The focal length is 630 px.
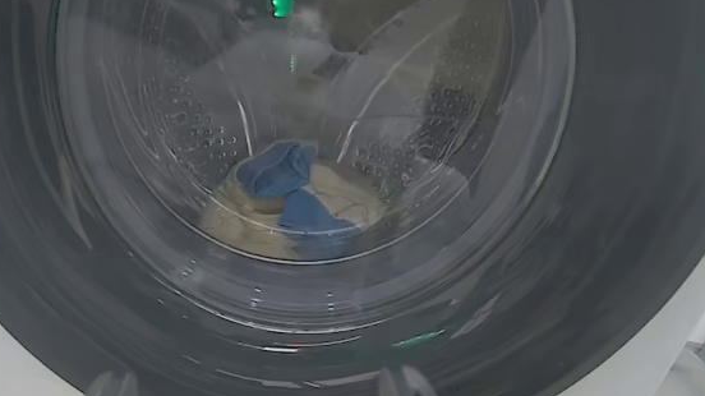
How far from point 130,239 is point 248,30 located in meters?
0.142

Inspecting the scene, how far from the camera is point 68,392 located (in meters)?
0.385

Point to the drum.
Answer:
[298, 205]

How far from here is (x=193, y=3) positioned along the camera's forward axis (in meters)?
0.329

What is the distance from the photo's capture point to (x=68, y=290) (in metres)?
0.362

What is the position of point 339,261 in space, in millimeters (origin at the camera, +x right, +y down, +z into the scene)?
(-9, 41, 409)

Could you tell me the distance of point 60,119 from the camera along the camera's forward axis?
32.9 centimetres

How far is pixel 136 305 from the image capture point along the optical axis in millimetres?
381

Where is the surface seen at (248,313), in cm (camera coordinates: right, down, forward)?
(-6.8, 7.6, 40.4)

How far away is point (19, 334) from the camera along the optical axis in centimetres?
35.9

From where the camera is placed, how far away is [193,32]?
1.107ft

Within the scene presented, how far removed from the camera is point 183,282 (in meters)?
0.390
